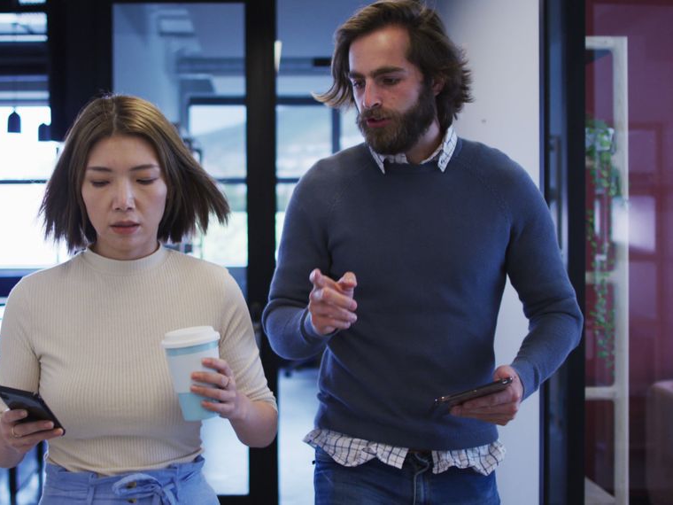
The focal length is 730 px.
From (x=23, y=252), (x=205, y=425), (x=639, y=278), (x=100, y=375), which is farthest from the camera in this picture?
(x=205, y=425)

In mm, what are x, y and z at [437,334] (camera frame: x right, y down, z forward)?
(201, 165, 1479)

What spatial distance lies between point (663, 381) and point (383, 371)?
4.50 feet

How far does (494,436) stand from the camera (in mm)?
1570

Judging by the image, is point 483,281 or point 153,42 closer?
point 483,281

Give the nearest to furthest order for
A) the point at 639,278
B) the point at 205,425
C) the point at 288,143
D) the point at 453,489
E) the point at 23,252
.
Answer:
the point at 453,489, the point at 639,278, the point at 23,252, the point at 205,425, the point at 288,143

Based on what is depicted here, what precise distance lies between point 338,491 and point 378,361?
0.28 m

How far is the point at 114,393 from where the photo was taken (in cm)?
125

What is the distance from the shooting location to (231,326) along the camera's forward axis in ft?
4.45

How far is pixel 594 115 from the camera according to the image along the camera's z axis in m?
2.53

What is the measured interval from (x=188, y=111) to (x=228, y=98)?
315mm

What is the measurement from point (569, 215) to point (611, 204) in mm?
142

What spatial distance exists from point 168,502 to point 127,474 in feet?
0.29

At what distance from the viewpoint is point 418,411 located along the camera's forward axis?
147 centimetres

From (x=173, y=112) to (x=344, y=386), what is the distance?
2.36 metres

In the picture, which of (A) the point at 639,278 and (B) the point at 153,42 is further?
(B) the point at 153,42

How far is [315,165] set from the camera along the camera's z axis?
164 centimetres

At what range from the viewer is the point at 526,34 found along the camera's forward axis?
2.70 metres

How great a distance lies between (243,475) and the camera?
3.38 metres

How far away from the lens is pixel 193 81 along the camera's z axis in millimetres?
3534

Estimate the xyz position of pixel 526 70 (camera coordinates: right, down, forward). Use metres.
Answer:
(0.69, -0.66, 2.71)

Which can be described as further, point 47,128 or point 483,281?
point 47,128

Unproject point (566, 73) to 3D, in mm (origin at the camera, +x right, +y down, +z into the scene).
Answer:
(770, -603, 2506)
